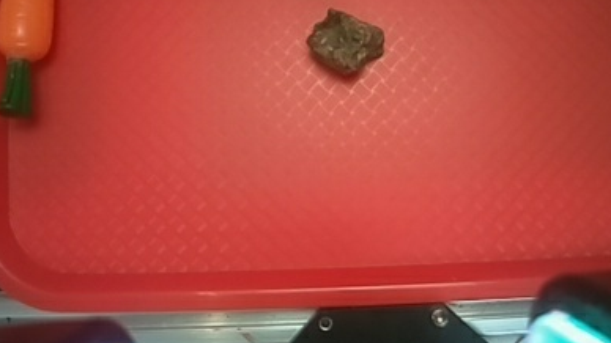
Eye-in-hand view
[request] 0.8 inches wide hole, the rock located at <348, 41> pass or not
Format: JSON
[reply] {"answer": false}
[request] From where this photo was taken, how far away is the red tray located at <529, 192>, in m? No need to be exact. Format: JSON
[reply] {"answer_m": 0.27}
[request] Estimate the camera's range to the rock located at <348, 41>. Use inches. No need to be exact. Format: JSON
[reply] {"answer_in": 10}
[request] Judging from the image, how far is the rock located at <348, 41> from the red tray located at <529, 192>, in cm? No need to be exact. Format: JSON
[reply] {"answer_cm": 12}
